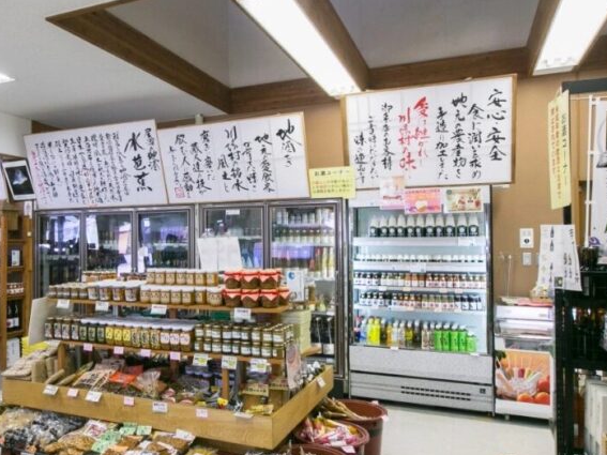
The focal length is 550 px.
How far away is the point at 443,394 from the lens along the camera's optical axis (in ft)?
17.9

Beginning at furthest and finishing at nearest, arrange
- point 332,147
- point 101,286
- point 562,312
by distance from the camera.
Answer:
point 332,147, point 101,286, point 562,312

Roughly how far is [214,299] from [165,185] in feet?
9.64

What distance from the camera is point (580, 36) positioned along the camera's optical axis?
4.22 m

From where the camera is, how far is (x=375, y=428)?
410cm

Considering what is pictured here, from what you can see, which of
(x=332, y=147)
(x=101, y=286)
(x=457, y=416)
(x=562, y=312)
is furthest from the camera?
(x=332, y=147)

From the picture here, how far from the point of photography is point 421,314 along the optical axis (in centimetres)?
606

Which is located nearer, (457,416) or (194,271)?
(194,271)

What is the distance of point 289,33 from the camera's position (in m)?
3.95

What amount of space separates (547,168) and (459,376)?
218 cm

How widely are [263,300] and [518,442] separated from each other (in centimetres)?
264

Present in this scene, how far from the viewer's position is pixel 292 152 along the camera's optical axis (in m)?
5.70

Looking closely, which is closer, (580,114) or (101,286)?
(101,286)

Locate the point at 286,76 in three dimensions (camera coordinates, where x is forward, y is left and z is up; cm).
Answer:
(652, 22, 180)

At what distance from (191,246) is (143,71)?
2.18 m

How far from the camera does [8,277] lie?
21.2 ft

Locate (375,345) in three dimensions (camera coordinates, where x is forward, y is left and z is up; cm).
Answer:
(571, -68, -117)

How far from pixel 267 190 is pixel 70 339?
273 centimetres

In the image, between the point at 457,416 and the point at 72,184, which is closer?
the point at 457,416

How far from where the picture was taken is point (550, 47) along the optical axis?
4.45 m

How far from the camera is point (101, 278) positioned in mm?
4268

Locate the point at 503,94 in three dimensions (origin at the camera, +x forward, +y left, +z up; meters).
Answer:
(5.12, -1.71, 1.17)

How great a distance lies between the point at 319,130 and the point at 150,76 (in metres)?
2.23
